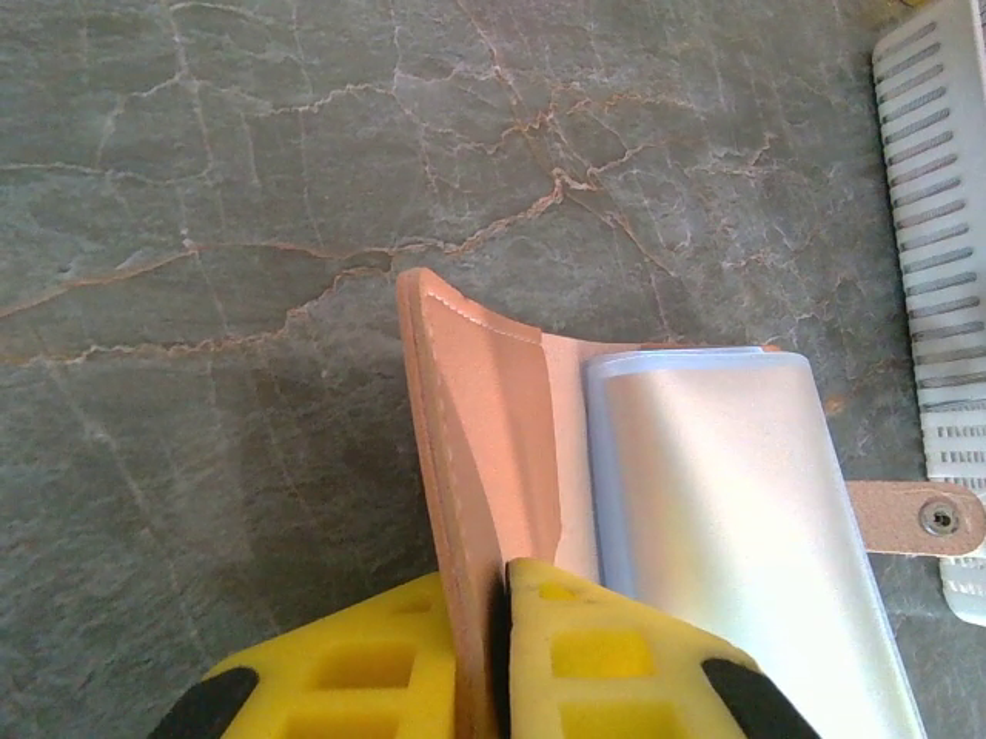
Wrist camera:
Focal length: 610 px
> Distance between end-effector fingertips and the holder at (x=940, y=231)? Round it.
About 25 centimetres straight-line.
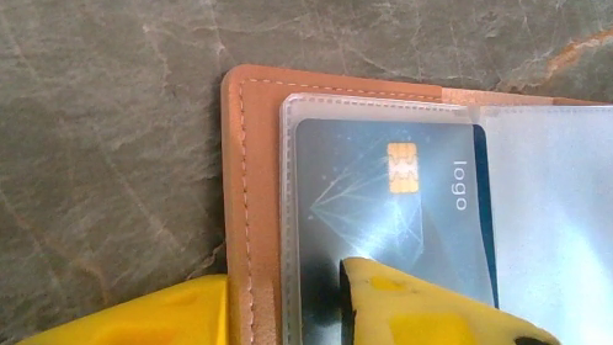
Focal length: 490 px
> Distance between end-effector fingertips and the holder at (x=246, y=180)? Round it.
About 2 centimetres straight-line.
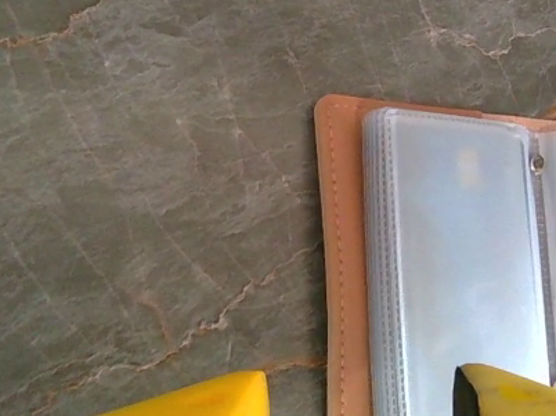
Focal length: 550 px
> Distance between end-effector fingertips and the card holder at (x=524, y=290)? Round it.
About 9 centimetres straight-line.
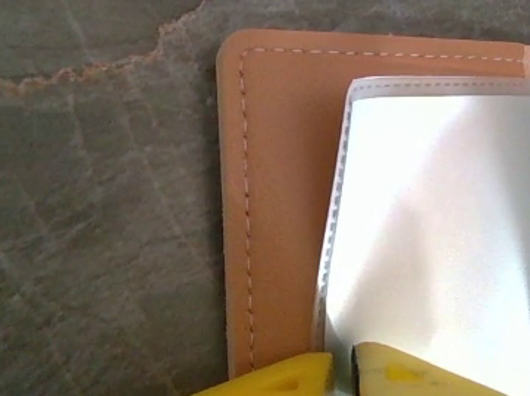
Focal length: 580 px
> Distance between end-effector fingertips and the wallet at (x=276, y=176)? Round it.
About 3 centimetres straight-line.
